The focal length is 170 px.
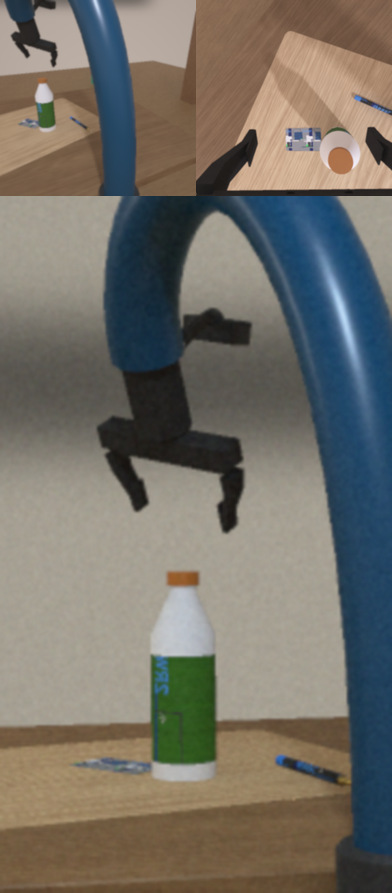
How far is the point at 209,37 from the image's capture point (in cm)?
153.6

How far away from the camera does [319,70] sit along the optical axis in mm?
416

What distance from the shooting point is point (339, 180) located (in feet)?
1.25

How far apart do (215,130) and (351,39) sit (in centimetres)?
42.6

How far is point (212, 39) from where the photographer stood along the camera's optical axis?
152.3cm

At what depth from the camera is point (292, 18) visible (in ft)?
1.47

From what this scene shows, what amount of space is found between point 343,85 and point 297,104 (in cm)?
11.8

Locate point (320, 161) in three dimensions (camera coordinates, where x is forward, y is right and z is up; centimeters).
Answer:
(39.4, 6.2, -14.8)

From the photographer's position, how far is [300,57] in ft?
1.42

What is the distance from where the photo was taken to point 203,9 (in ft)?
5.20

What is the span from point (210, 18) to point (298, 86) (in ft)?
5.01

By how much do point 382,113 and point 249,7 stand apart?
58.31 inches

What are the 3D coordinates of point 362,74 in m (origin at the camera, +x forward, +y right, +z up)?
(0.392, 0.159, 0.055)

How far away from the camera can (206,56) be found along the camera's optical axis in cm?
152.0

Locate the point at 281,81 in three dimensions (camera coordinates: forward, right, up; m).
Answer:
(0.437, -0.032, 0.041)

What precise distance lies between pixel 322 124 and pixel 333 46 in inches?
7.51

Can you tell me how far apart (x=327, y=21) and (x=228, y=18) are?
136.9 cm

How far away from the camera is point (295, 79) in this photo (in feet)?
1.41
